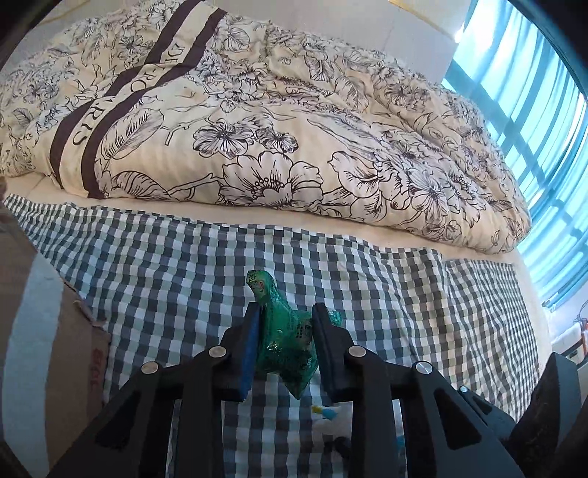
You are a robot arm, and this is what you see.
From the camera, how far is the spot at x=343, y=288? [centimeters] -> It's 21.2 cm away.
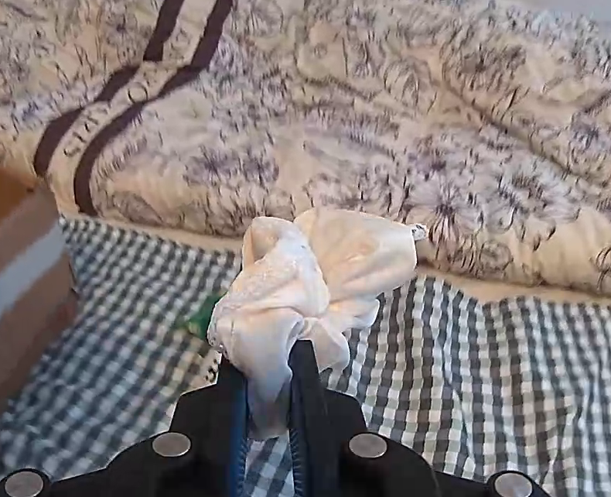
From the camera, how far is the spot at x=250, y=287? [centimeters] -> It's 12.5 cm away.
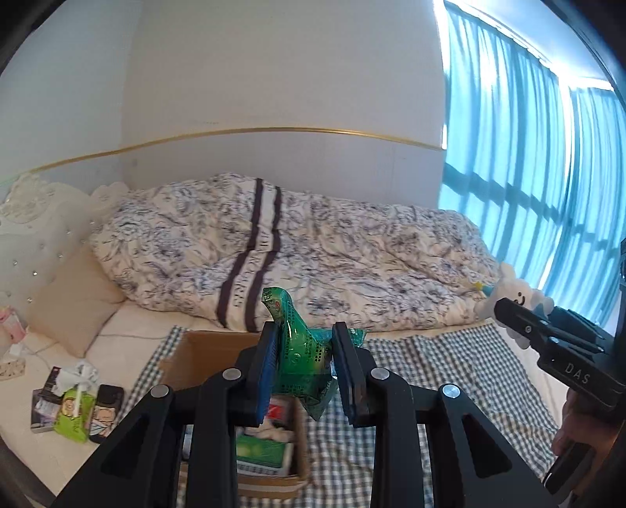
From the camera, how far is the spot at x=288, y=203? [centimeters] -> It's 99.0 cm away.
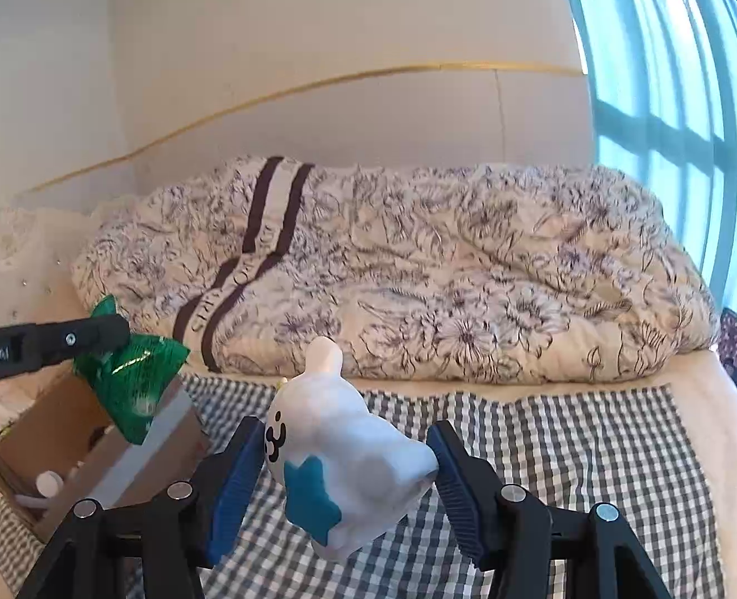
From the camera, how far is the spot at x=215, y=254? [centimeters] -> It's 81.5 cm away.
